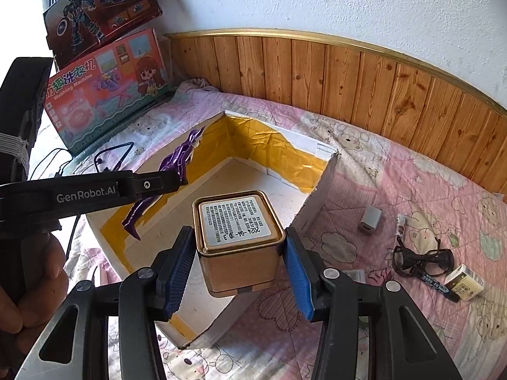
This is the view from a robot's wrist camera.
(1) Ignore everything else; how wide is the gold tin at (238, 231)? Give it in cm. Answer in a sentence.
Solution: Edge to edge, the gold tin at (238, 231) spans 4.5 cm.
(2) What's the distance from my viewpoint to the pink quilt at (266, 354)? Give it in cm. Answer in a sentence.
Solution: The camera sees the pink quilt at (266, 354) at a depth of 20.5 cm.
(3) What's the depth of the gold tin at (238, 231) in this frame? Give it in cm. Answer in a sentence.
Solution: Relative to the camera, the gold tin at (238, 231) sits at a depth of 11.2 cm.
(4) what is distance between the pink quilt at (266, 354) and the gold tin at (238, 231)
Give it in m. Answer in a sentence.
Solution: The pink quilt at (266, 354) and the gold tin at (238, 231) are 0.221 m apart.
